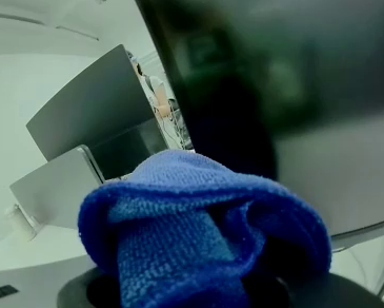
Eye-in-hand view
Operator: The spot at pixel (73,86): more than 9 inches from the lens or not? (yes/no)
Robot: Yes
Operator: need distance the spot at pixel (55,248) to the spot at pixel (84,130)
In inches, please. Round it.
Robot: 18
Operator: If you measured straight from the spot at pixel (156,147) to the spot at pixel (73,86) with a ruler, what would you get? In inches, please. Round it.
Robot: 13
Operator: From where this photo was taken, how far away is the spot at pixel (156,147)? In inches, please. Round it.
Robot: 19
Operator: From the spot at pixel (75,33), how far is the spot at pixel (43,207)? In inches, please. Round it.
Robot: 141
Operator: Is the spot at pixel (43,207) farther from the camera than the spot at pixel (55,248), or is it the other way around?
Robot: spot at pixel (43,207)
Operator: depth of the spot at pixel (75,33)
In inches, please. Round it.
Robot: 88
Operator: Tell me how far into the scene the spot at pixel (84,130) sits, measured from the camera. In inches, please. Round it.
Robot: 19
